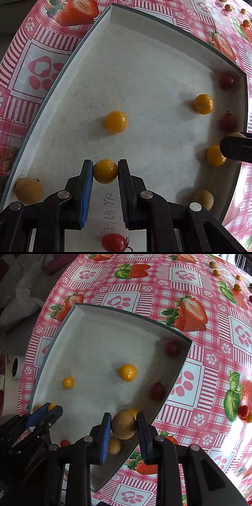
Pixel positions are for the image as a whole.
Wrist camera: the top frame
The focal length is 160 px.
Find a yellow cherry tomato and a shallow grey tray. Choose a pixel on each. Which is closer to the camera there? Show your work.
Yellow cherry tomato: at (105, 171), depth ≈ 11.5 cm
Shallow grey tray: at (101, 24), depth ≈ 17.0 cm
Depths: 11.5 < 17.0
Closer: yellow cherry tomato
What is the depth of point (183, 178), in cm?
15.0
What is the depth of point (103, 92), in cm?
16.7
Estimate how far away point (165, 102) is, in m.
0.17
